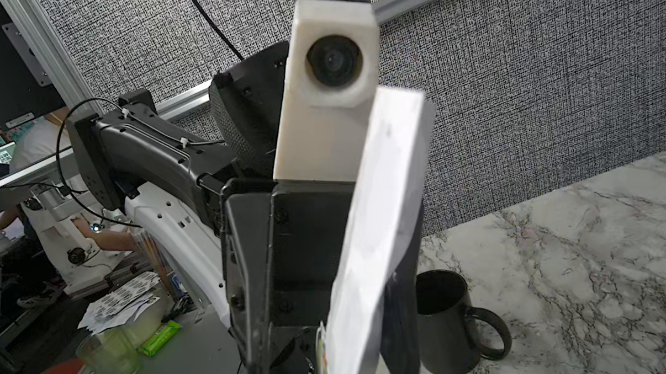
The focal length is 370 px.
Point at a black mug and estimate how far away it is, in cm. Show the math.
Location: (450, 347)
Edge pixels: (461, 275), (467, 372)
Size in pixels = sqrt((467 - 461)^2 + (372 - 275)^2) = 97 px
Actual size: about 11.4 cm
Distance from the camera = focal length * actual size / size in pixels = 370 * 11.4 / 97 = 43.5 cm
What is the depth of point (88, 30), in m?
0.665
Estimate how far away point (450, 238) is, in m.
0.734
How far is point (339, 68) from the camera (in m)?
0.139
